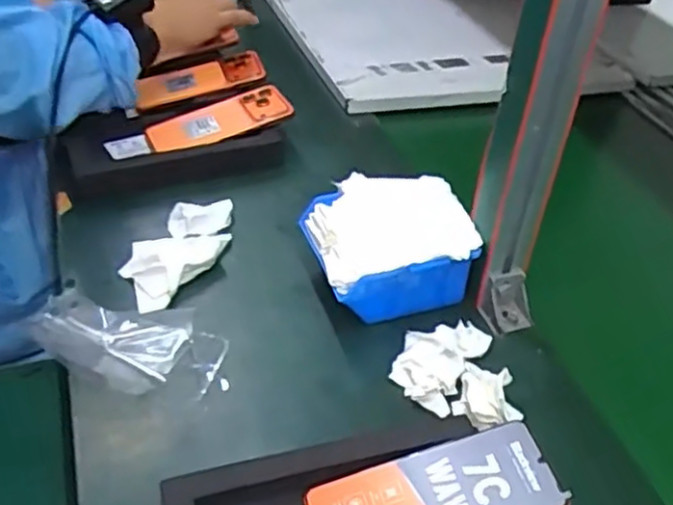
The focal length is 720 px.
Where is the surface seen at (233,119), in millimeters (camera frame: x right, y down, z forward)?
(-114, -149, 817)

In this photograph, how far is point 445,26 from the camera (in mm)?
1074

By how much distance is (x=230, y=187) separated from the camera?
0.770 m

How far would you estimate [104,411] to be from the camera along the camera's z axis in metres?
0.554

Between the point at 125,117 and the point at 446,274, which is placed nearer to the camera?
the point at 446,274

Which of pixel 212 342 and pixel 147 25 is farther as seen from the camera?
pixel 147 25

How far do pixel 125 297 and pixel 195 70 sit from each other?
0.360 m

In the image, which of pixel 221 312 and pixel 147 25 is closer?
pixel 221 312

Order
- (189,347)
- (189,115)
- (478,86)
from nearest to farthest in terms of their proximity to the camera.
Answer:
(189,347)
(189,115)
(478,86)

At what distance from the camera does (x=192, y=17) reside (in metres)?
0.894

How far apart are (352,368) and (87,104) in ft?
1.370

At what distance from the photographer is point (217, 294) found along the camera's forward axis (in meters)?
0.661

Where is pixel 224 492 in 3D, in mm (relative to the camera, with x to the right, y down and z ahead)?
(-73, 158, 476)

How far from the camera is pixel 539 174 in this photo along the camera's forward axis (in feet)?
1.886

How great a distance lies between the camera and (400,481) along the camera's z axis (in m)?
0.477

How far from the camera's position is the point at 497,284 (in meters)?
0.635

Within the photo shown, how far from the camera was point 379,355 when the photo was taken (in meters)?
0.607

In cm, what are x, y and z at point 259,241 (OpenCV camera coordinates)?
(-7.4, -1.1, 71.2)

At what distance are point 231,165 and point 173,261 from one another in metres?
0.170

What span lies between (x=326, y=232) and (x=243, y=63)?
347mm

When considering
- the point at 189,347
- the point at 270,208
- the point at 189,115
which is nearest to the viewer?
the point at 189,347

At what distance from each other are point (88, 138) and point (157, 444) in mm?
401

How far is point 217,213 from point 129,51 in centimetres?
19.3
